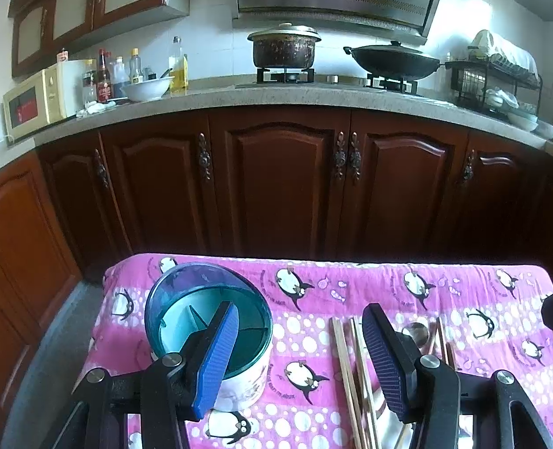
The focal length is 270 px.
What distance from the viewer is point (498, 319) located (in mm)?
310

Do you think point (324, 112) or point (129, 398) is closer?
point (129, 398)

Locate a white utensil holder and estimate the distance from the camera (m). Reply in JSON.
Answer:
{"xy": [250, 344], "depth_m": 0.230}

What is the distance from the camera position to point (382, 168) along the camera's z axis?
75.6 centimetres

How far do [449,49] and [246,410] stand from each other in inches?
60.04

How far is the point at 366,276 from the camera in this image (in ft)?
1.23

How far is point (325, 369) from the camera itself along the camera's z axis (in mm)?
299

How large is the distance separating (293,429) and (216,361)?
0.23 metres

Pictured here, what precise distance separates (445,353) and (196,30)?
4.758 feet

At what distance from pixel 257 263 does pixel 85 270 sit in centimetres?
114.0

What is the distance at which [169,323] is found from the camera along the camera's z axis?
24.9cm

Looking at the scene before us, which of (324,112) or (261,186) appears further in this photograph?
(261,186)

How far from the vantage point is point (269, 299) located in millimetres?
378

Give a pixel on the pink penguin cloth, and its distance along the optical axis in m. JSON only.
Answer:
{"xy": [312, 296], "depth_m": 0.374}

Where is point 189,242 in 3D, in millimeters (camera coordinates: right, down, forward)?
(-311, 62, 941)

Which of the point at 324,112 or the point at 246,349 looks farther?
the point at 324,112

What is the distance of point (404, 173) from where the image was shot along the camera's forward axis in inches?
29.77

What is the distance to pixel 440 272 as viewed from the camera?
36.9 cm

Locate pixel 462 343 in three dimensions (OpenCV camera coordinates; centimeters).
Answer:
(27.1, 17.2, 30.1)
